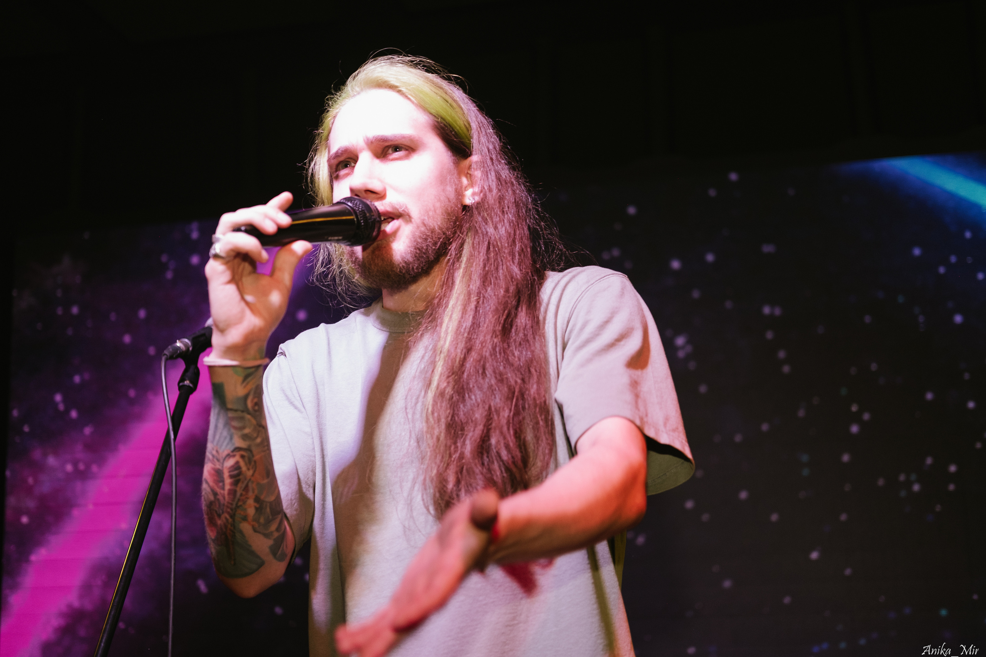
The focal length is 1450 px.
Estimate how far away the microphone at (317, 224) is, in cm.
144.0
